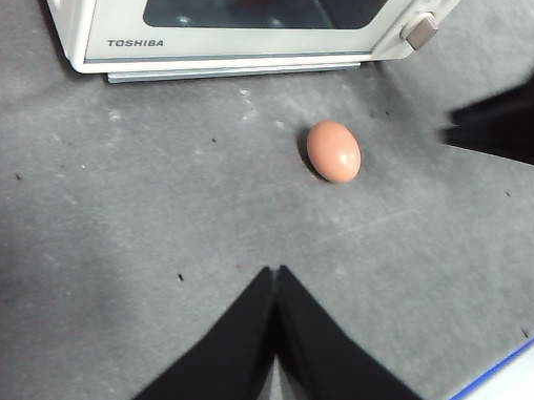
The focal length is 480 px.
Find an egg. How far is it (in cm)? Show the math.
Location: (334, 153)
Edge pixels: (333, 121), (333, 182)
Size in the image = 182 - 121 = 61 px
Physical size ≈ 5.5 cm
Depth = focal length · physical size / size in the image = 480 · 5.5 / 61 = 43.3 cm
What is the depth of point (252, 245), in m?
0.36
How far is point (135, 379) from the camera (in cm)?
28.0
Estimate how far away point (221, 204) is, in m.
0.37
